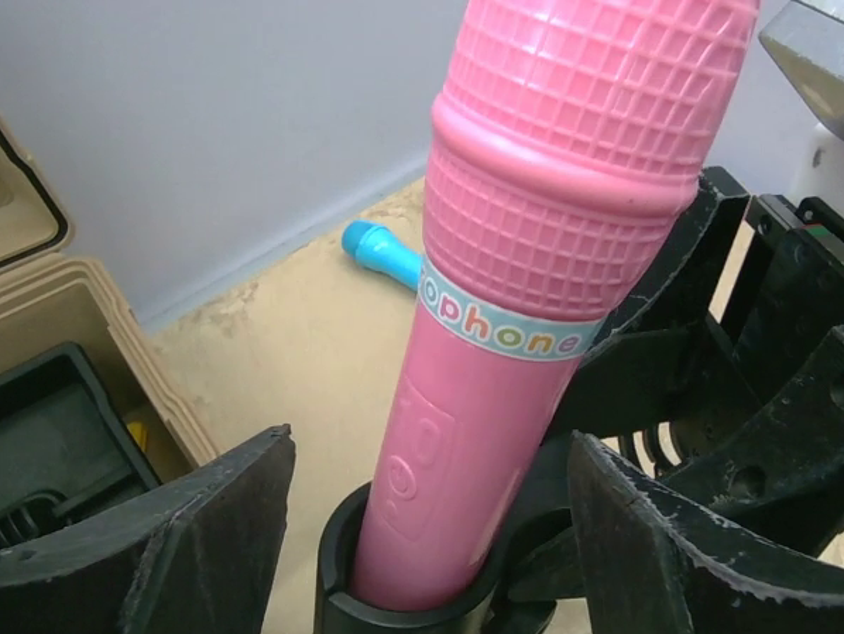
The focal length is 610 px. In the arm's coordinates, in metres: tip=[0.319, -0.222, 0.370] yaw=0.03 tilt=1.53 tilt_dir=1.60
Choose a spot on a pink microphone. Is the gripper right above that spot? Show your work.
Pink microphone: at (580, 105)
Going straight down, the gripper lands at: (431, 443)
Error right in the picture ≈ 0.024 m
Error up in the picture ≈ 0.000 m
Picture right, in the arm's axes = (cos(yaw), sin(yaw)) = (cos(0.03), sin(0.03)) = (1.000, 0.030)
Picture up, in the arm's axes = (-sin(yaw), cos(yaw)) = (-0.030, 1.000)
Move = error right · picture right + error up · picture up = 0.024 · (1.000, 0.030) + 0.000 · (-0.030, 1.000) = (0.024, 0.001) m
New position = tip + move = (0.319, -0.222) + (0.024, 0.001) = (0.343, -0.221) m
Distance to move = √(0.024² + 0.001²) = 0.024 m
Lined up (within 0.02 m)? 0.024 ≥ 0.02, so no
